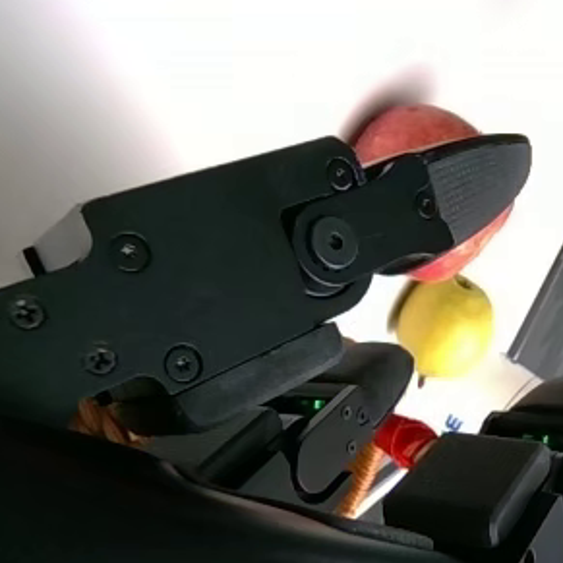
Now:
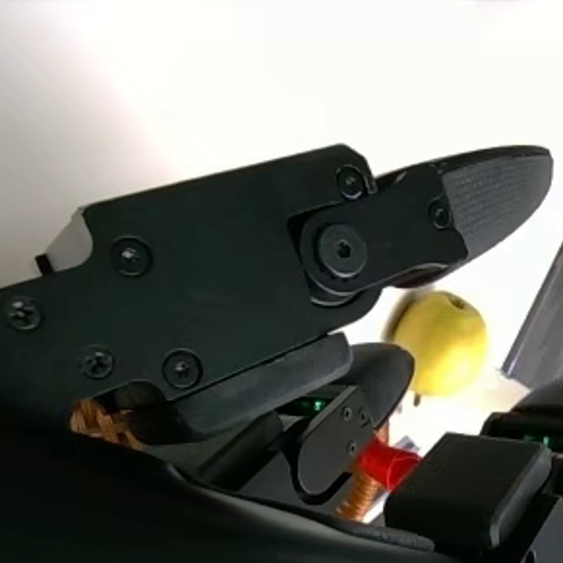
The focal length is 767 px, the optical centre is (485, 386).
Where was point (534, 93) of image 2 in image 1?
[547, 76]
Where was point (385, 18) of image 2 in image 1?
out of view
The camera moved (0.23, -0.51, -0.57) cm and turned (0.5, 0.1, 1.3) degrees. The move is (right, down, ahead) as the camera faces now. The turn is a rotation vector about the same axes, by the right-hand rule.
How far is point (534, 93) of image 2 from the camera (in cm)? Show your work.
Same point in image 1: (547, 76)
Lens distortion: small
With the camera's turn undone = (547, 76) rotated by (-0.5, -0.1, -1.3) degrees = (538, 82)
Shift in y = 82 - 93 = -11 px
Pixels from centre = 82 - 386 = -304 px
Depth = (focal length × move down - pixels from centre × move ahead) / shift = (767 × (-0.51) - (-304) × (-0.57)) / (-11) = (-391.17 - 173.28) / (-11) = -564.45 / (-11) = 51.3 cm
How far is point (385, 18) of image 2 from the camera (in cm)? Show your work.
Same point in image 1: out of view, so can't triangulate
Depth ≈ 31.4 cm
